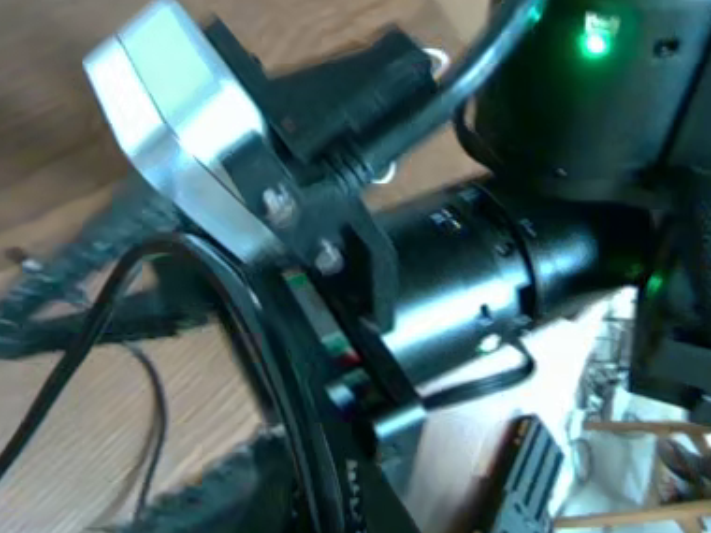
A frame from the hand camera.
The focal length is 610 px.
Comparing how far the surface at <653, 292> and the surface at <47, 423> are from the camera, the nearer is the surface at <653, 292>.
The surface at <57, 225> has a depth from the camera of 375 mm.
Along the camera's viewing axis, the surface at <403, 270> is 173 mm out.
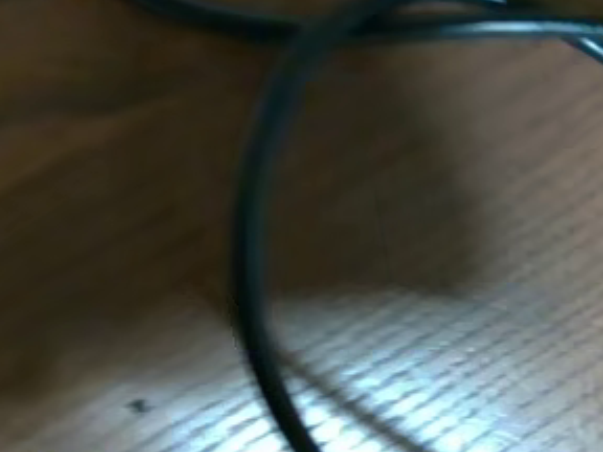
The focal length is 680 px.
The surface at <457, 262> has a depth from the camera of 124 mm.
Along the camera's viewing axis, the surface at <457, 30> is 117 mm out.
